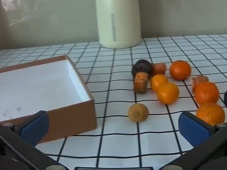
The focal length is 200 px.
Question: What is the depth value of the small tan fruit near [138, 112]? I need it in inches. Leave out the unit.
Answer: 10.2

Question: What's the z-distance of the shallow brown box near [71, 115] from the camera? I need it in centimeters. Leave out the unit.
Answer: 23.7

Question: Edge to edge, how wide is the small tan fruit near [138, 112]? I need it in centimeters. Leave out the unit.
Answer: 2.8

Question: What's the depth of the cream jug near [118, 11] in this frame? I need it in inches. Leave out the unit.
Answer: 21.8

